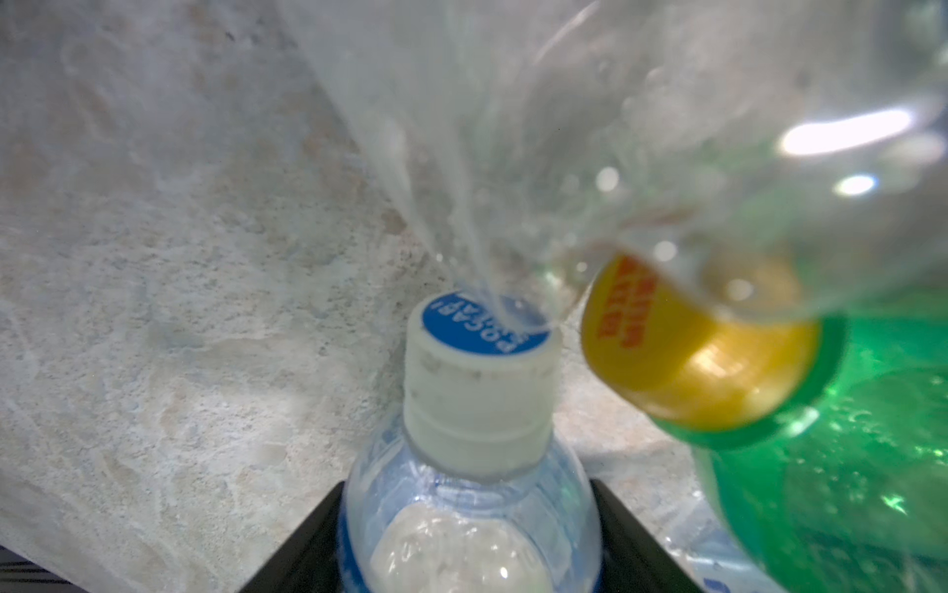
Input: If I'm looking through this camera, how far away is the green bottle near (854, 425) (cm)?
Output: 4.7
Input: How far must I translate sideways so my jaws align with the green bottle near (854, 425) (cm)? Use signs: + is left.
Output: -5.6
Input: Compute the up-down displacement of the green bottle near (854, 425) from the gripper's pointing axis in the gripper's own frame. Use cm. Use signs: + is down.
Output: -5.2
